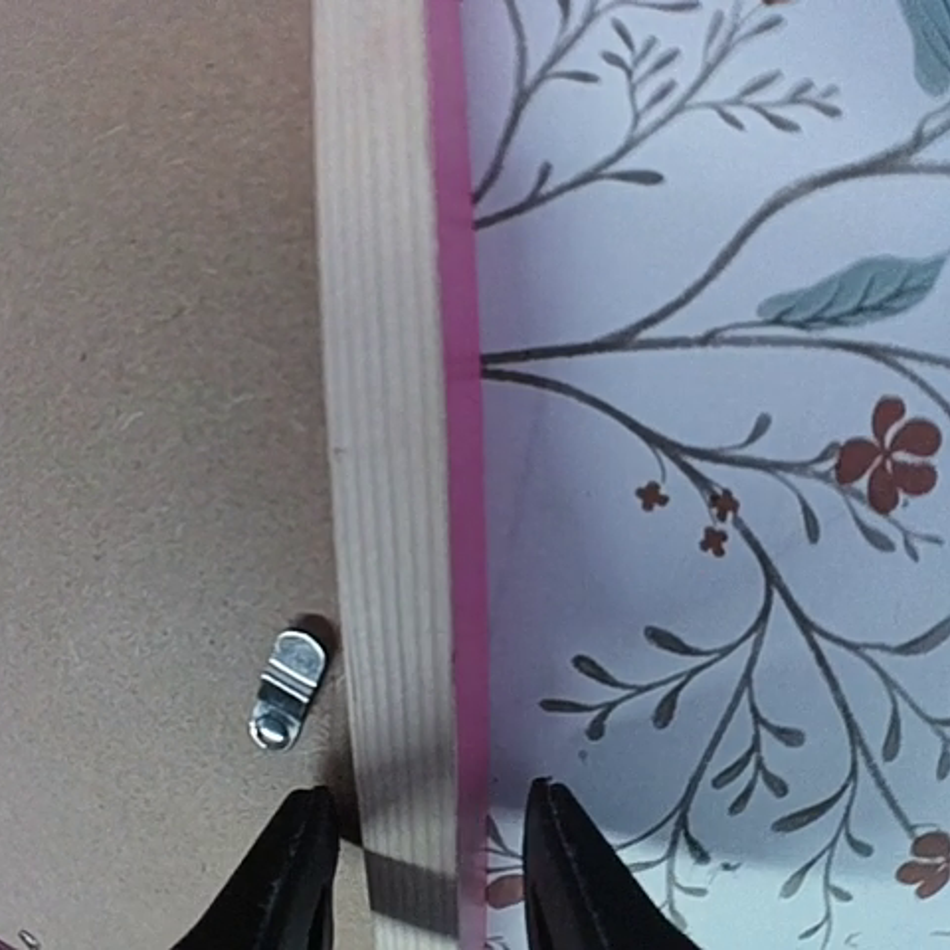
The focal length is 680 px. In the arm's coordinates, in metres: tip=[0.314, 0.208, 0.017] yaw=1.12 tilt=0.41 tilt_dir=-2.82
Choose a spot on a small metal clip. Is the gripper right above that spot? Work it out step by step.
Small metal clip: pixel (293, 671)
Spot straight below the gripper: (432, 808)
Gap right in the image ≈ -0.025 m
Gap up in the image ≈ 0.018 m
Image right, in the arm's axes = (cos(yaw), sin(yaw)) = (cos(1.12), sin(1.12)) = (0.436, 0.900)
Image up, in the arm's axes = (-sin(yaw), cos(yaw)) = (-0.900, 0.436)
Move = gap right · image right + gap up · image up = -0.025 · (0.436, 0.900) + 0.018 · (-0.900, 0.436) = (-0.027, -0.015) m
Goal = tip + move = (0.314, 0.208) + (-0.027, -0.015) = (0.287, 0.193) m
Distance to move = √((-0.027)² + (-0.015)²) = 0.031 m
Lined up (within 0.02 m)? 0.031 ≥ 0.02, so no
